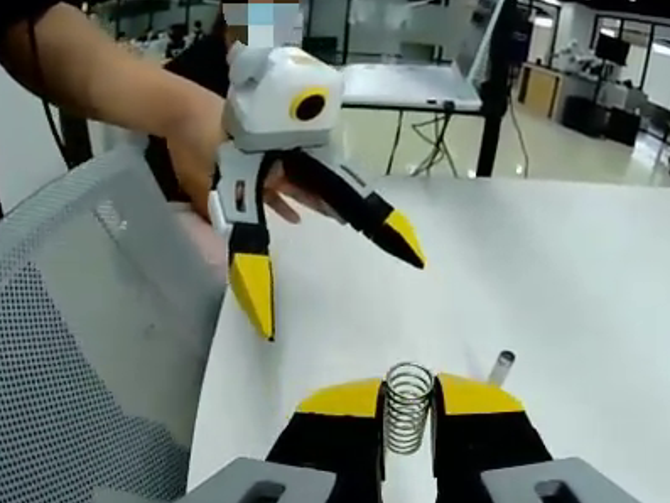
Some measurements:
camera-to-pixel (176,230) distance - 32 cm
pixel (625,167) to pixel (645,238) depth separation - 237 cm
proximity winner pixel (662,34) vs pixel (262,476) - pixel (262,476)
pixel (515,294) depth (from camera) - 34 cm
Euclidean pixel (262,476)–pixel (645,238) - 63 cm
